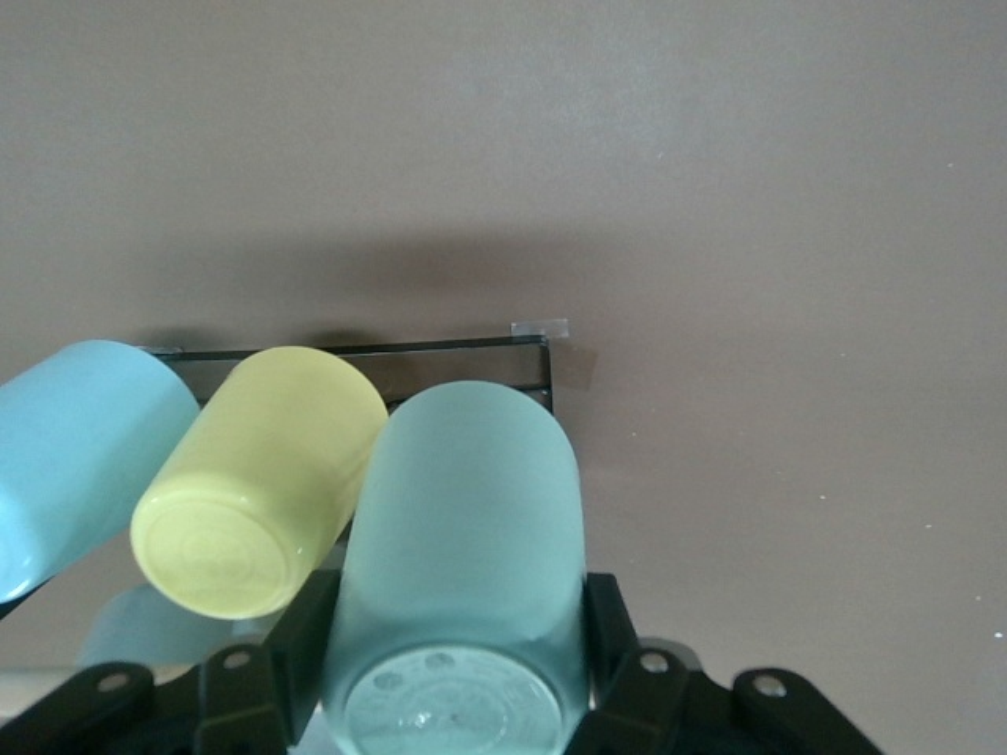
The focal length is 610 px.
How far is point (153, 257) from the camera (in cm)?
31.9
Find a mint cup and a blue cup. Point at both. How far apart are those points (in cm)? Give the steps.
Mint cup: at (464, 537), depth ≈ 13.3 cm
Blue cup: at (71, 456), depth ≈ 20.4 cm
Difference in the image plane ≈ 13.8 cm
Depth difference = 20.4 - 13.3 = 7.1 cm
Distance = sqrt(difference in the image plane^2 + depth difference^2) = sqrt(13.8^2 + 7.1^2) = 15.5 cm
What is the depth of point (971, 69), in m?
0.283
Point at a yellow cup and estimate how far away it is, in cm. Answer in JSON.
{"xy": [260, 480], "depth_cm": 18.6}
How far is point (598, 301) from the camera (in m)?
0.322
